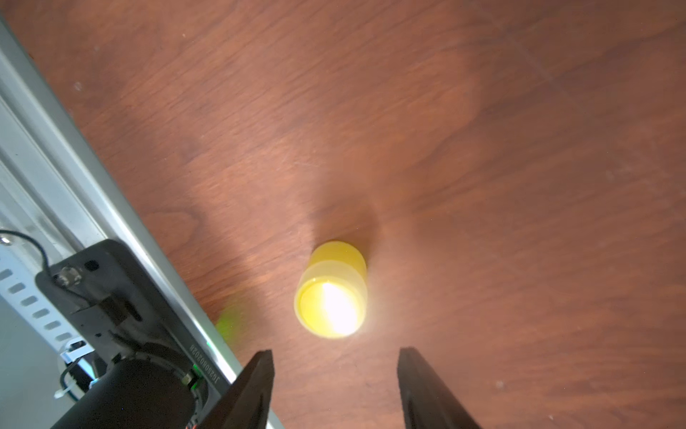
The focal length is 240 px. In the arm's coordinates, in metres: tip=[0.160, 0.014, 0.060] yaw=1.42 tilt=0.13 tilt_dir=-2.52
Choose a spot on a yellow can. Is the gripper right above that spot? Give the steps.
Yellow can: at (332, 293)
Spot straight below the gripper: (342, 323)
Error right in the image ~ -0.004 m
Error up in the image ~ 0.015 m
Image right, in the arm's axes = (cos(yaw), sin(yaw)) = (cos(1.42), sin(1.42)) = (0.150, 0.989)
Image up, in the arm's axes = (-sin(yaw), cos(yaw)) = (-0.989, 0.150)
Move = error right * image right + error up * image up = -0.004 * (0.150, 0.989) + 0.015 * (-0.989, 0.150) = (-0.015, -0.002) m
Target = tip + move = (0.160, 0.014) + (-0.015, -0.002) = (0.145, 0.012) m
Length of the move = sqrt((-0.015)**2 + (-0.002)**2) = 0.015 m
Lined up (within 0.02 m)? 0.015 < 0.02, so yes
